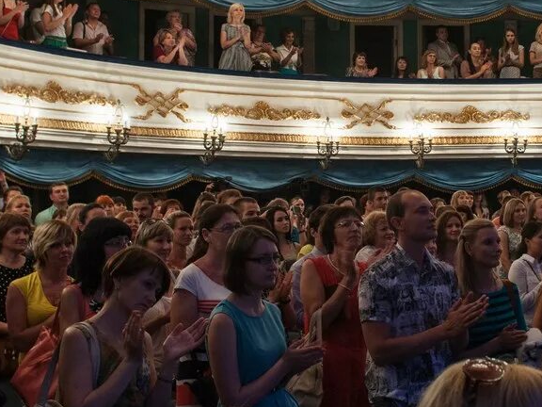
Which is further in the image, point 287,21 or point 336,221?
point 287,21

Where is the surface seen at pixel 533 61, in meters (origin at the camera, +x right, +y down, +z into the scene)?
(4.42, -2.38, 17.53)

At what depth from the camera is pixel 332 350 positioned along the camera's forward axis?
193 inches

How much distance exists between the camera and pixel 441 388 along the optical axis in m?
2.17

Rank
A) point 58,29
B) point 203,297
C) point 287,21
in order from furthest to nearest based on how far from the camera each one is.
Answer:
point 287,21
point 58,29
point 203,297

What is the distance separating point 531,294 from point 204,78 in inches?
415

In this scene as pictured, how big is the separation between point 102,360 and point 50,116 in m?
11.4

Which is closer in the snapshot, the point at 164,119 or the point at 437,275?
the point at 437,275

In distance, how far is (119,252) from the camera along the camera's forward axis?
3757 millimetres

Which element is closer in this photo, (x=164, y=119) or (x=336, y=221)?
(x=336, y=221)

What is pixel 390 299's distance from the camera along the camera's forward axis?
4005 mm

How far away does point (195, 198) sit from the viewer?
1747cm

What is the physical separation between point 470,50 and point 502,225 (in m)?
9.72

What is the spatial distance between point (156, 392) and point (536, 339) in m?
1.59

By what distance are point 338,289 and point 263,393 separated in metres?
1.12

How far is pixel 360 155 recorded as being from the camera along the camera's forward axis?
17093 mm

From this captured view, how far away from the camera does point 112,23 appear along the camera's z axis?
59.5 ft

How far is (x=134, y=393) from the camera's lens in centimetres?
360

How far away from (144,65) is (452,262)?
441 inches

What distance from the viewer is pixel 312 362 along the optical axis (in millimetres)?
3847

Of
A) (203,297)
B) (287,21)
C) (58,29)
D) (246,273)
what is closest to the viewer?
(246,273)

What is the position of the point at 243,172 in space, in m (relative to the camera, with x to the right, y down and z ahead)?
(-0.41, -0.48, 16.55)

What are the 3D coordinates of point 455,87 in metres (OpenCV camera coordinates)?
(3.06, -1.92, 17.39)
